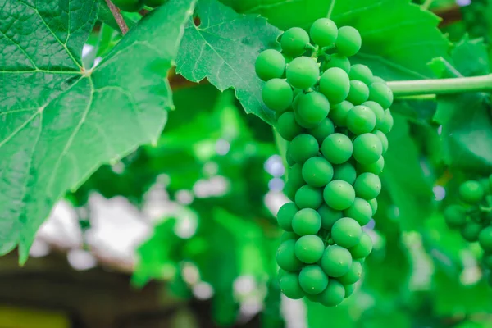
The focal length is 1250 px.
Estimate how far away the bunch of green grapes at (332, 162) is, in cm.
57.0
